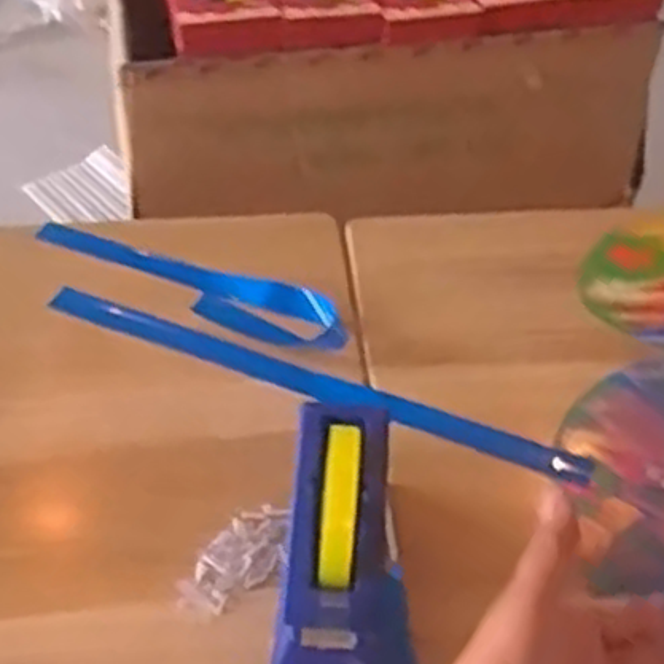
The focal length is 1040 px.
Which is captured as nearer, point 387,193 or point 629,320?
point 629,320

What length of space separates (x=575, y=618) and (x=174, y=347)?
1.838 feet

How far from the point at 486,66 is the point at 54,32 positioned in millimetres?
1508

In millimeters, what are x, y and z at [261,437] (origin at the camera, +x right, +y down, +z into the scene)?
(-59, 89, 878)

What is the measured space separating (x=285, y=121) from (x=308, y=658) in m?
0.685

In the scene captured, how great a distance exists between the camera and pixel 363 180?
1.200 meters

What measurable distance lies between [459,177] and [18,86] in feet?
4.730

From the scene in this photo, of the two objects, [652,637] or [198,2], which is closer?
[652,637]

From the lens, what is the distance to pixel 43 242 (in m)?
1.025

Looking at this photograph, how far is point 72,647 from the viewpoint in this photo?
71.2 cm

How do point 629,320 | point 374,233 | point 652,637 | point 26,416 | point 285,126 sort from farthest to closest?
1. point 285,126
2. point 374,233
3. point 26,416
4. point 629,320
5. point 652,637

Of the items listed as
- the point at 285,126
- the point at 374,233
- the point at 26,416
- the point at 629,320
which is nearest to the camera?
the point at 629,320

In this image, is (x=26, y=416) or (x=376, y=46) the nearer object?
(x=26, y=416)

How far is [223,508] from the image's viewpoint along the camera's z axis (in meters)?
0.832

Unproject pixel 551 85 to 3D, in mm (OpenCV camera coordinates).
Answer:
(240, -269, 1143)

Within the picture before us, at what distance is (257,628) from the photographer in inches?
28.97

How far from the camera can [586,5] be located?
1.117 metres

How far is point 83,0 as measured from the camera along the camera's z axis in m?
2.426

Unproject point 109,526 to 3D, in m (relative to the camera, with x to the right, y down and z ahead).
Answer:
(-0.176, 0.154, 0.816)

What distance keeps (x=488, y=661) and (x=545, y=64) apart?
85.3 cm

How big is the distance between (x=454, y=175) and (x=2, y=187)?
51.75 inches

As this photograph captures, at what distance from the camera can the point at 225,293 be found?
0.987 meters

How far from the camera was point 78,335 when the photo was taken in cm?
94.9
